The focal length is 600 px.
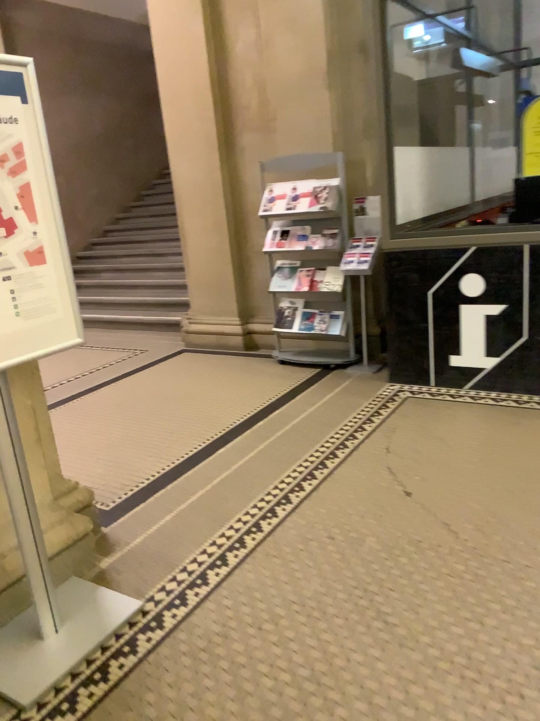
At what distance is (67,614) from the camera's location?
205 centimetres

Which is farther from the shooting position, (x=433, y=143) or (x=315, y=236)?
(x=433, y=143)

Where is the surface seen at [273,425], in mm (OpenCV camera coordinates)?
(25, 443, 3633)

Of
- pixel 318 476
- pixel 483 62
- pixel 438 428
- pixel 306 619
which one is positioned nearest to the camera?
pixel 306 619

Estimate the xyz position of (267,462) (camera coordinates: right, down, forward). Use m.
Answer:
(-0.01, 0.58, 3.15)

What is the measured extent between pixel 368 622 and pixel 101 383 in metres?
3.43

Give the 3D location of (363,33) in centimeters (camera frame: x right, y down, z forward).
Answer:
(63, -215, 402)

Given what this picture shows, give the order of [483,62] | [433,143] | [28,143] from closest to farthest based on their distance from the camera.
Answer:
[28,143]
[483,62]
[433,143]

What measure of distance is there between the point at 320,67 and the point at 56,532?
3.76 metres

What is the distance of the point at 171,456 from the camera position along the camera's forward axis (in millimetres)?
3336

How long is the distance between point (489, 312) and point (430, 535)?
176 cm

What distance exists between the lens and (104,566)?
7.77 feet

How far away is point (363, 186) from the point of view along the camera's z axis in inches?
184

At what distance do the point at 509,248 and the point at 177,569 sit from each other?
8.59 feet

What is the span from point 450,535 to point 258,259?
311 cm

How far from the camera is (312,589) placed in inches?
83.4

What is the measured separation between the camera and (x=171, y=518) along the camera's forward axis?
268 centimetres

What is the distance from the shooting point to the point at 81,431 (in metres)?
3.83

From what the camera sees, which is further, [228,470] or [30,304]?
[228,470]

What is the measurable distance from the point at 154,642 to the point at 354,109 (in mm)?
3903

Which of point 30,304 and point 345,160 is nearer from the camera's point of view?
point 30,304

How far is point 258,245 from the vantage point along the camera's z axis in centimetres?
496

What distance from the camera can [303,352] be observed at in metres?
4.85
